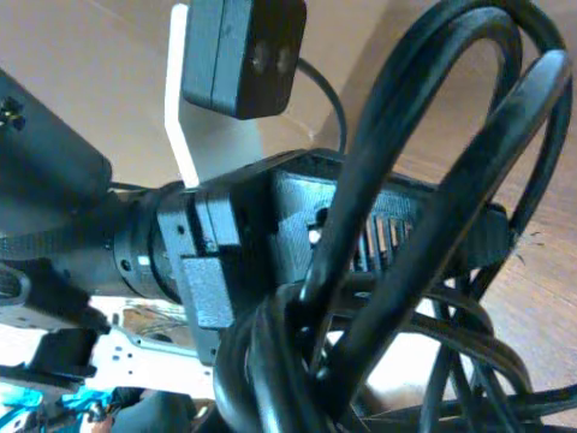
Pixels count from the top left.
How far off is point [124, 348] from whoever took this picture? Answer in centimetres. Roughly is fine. The depth is 44 centimetres.
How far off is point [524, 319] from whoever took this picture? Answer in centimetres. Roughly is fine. The depth is 41 centimetres.
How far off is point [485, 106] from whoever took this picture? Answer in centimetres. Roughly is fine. The depth is 57 centimetres.
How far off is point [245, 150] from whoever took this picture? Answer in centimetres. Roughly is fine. The depth is 17 centimetres.
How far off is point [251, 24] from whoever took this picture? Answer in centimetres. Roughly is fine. The depth is 12 centimetres.
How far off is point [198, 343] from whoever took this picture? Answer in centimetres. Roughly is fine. The depth is 13 centimetres.
